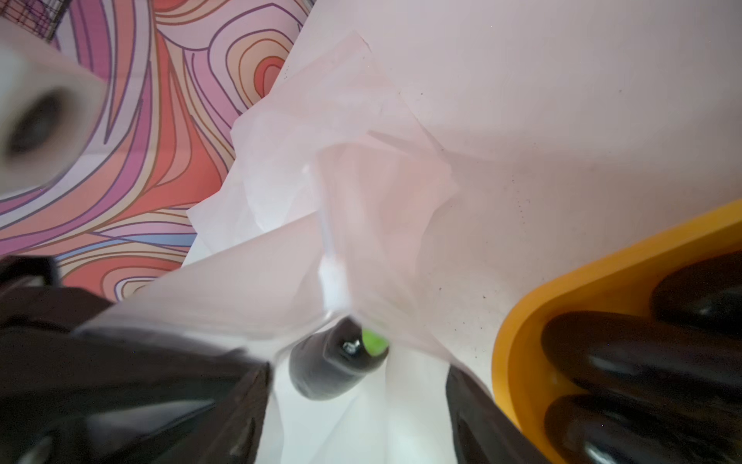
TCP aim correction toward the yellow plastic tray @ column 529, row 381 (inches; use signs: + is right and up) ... (4.2, -2.5)
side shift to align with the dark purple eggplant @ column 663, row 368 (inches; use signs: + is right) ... 5.4
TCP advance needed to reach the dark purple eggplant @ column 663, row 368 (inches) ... 0.7
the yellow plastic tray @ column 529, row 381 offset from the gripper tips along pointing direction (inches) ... 1.8
